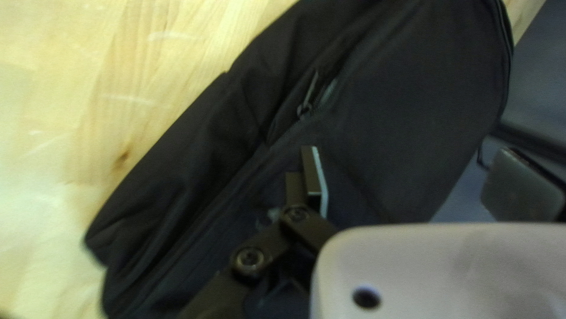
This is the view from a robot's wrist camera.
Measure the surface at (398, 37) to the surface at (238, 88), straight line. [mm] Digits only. 147
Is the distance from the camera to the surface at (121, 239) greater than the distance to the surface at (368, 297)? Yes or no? yes
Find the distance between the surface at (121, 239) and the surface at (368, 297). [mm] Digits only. 194
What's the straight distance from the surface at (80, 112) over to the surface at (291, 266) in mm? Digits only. 163
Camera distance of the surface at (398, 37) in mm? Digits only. 266
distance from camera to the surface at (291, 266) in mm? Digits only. 104
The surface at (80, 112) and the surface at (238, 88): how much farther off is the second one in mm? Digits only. 39
